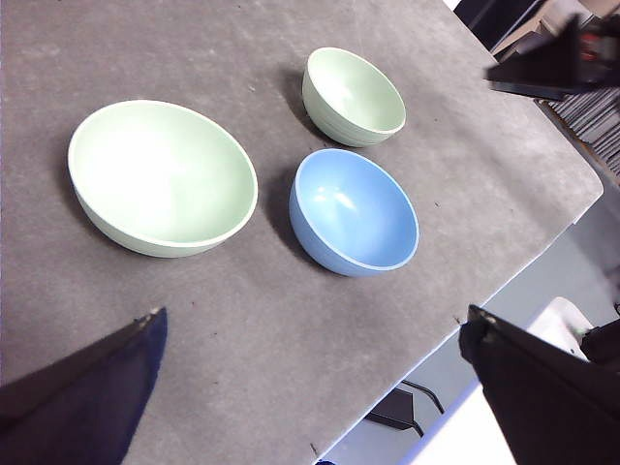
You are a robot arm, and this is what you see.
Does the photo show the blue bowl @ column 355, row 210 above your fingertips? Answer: yes
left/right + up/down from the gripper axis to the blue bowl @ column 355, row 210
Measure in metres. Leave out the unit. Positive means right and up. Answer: 0.041, -0.071
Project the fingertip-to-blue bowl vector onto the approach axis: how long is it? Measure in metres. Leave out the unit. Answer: 0.337
